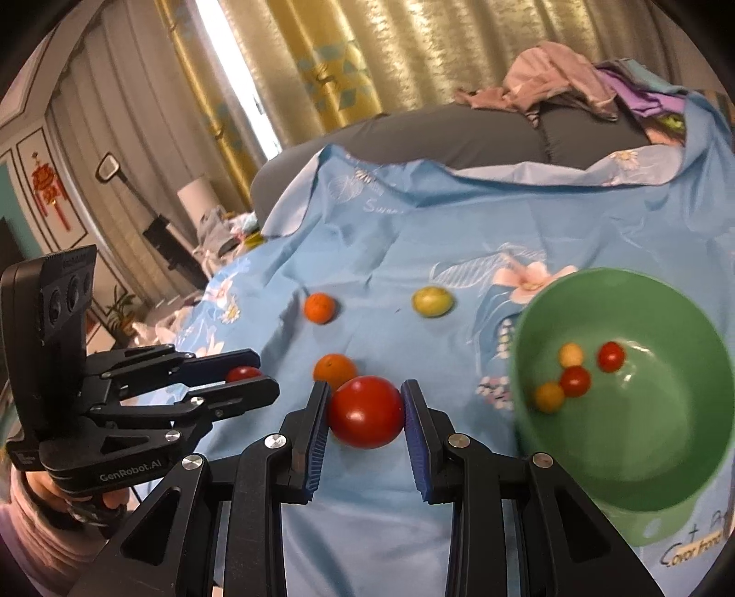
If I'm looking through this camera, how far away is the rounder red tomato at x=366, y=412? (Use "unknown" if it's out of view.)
About 103 mm from the camera.
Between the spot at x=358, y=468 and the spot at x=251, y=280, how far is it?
My estimate is 428 mm.
